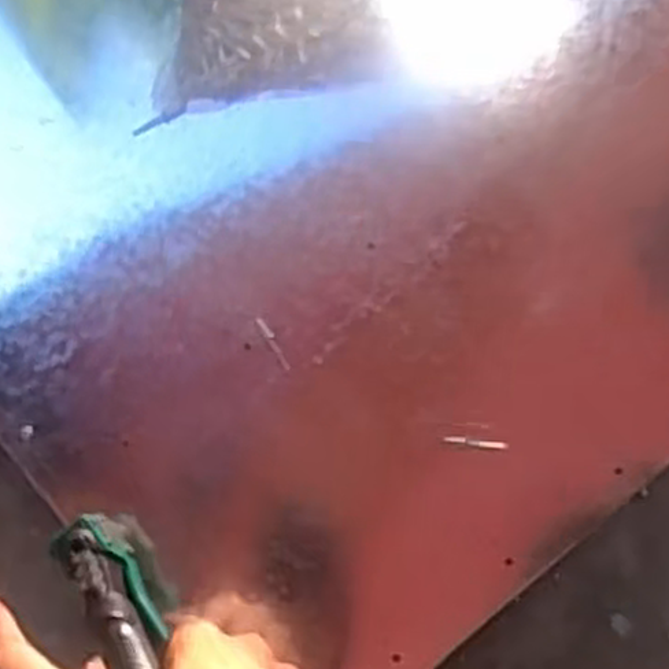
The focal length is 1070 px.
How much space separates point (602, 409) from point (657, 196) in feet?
0.464

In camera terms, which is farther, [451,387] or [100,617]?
[451,387]

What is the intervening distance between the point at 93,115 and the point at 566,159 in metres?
0.304

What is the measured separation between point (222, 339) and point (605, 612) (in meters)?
0.296

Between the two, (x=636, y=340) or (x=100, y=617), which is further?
(x=636, y=340)

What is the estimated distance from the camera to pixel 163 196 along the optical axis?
0.687 meters

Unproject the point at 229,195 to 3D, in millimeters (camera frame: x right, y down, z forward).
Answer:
(-68, -89, 691)

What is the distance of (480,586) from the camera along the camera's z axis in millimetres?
658

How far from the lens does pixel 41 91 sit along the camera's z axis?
0.695m

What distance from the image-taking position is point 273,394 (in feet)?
2.191

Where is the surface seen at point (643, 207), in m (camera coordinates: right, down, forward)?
(0.191, -0.079, 0.704)

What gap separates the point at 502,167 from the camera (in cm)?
70.1

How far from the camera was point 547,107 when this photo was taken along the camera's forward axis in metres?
0.708

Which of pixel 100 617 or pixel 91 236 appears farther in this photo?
pixel 91 236

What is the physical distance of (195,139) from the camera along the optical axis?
2.278 feet

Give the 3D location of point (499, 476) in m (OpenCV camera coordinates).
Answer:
(0.099, 0.087, 0.669)

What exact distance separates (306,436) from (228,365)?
0.216ft

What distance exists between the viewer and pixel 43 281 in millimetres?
673

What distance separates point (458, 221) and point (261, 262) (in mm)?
127

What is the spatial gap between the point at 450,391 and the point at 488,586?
12.0 centimetres

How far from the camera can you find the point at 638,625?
0.695m
